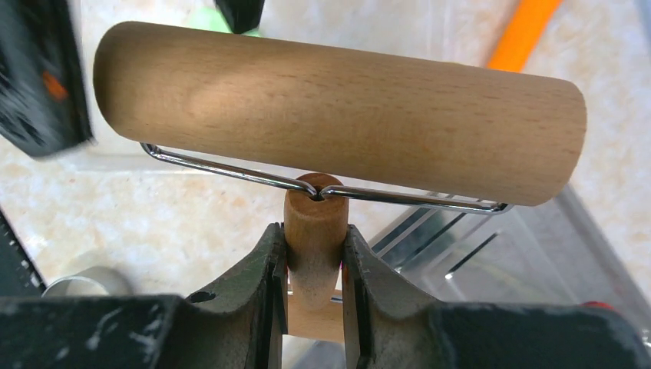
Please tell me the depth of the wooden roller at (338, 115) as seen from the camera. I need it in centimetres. about 6.5 cm
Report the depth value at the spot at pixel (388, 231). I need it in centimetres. about 36.3 cm
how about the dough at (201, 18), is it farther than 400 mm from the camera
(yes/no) no
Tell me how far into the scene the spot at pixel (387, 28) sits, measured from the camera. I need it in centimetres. about 34.3 cm
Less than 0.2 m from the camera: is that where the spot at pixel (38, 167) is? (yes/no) no
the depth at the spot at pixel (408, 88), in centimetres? about 6.5 cm
